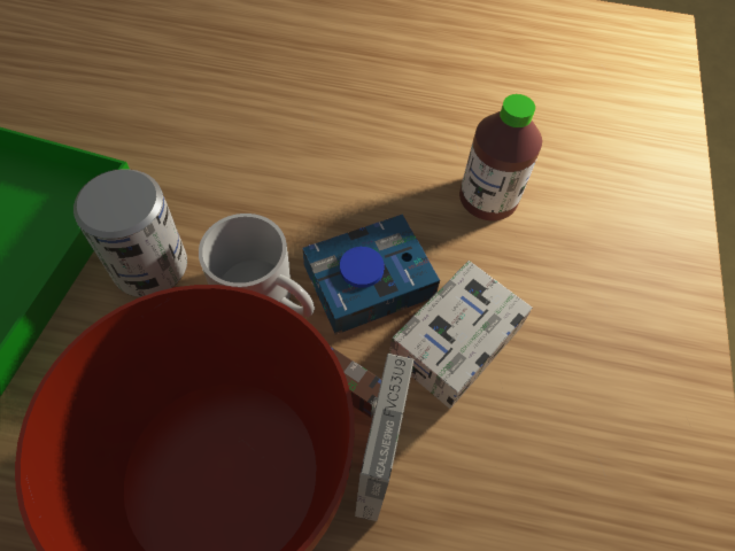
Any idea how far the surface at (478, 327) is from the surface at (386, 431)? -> approximately 0.188m
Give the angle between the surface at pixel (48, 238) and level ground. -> approximately 0°
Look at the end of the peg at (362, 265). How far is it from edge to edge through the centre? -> approximately 0.042m
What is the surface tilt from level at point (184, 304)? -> approximately 88°
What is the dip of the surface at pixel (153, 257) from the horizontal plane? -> approximately 90°
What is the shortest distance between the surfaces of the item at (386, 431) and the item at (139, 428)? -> approximately 0.008m
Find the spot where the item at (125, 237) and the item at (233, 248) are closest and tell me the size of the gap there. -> approximately 0.032m
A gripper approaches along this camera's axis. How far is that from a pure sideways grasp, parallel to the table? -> approximately 59°
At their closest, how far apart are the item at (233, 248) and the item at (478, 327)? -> approximately 0.075m
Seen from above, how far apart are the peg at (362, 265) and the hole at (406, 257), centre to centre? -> approximately 0.046m
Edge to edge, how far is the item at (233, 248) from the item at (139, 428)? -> approximately 0.035m
